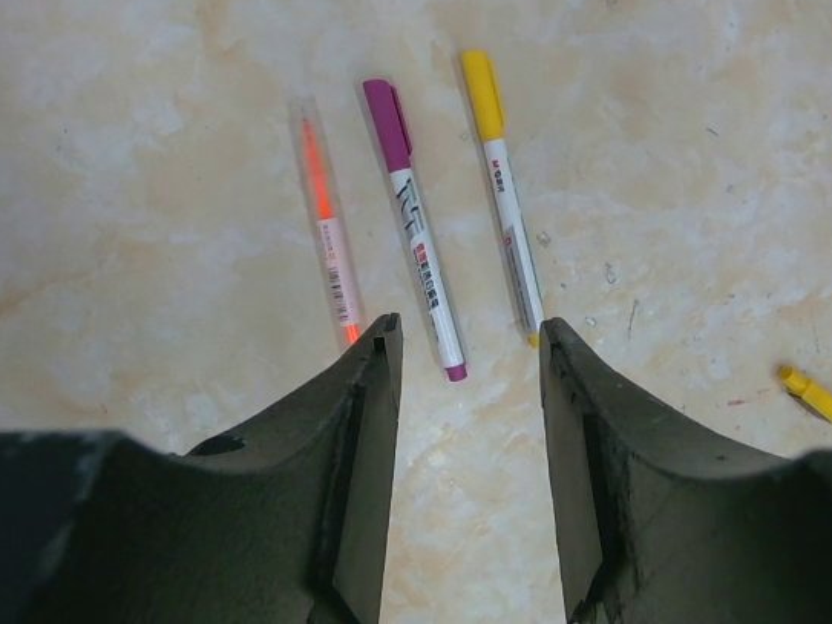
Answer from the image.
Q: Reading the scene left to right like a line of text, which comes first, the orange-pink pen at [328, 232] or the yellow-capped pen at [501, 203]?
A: The orange-pink pen.
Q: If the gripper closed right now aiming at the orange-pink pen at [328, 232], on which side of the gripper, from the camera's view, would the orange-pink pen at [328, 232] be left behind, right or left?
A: Left.
